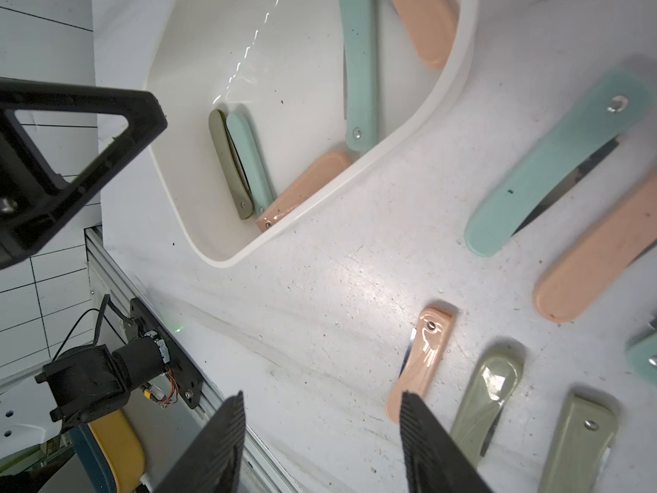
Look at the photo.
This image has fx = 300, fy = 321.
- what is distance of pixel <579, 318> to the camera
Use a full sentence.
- The camera sees pixel <579, 318> at a depth of 0.164 meters.
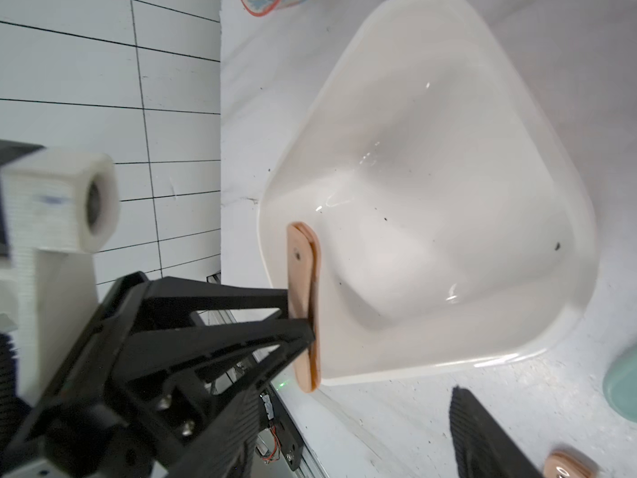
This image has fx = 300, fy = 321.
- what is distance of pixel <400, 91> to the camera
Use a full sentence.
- The camera sees pixel <400, 91> at a depth of 0.210 meters.
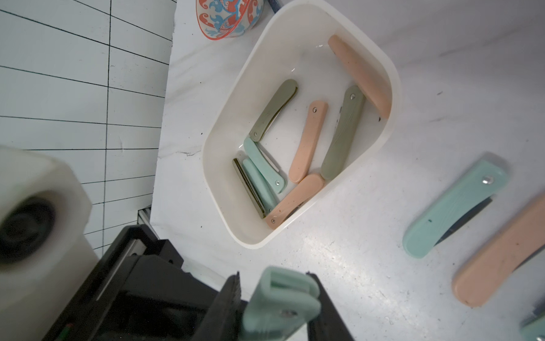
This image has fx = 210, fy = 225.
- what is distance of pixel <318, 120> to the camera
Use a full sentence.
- The camera sees pixel <318, 120> at a depth of 0.243 meters.
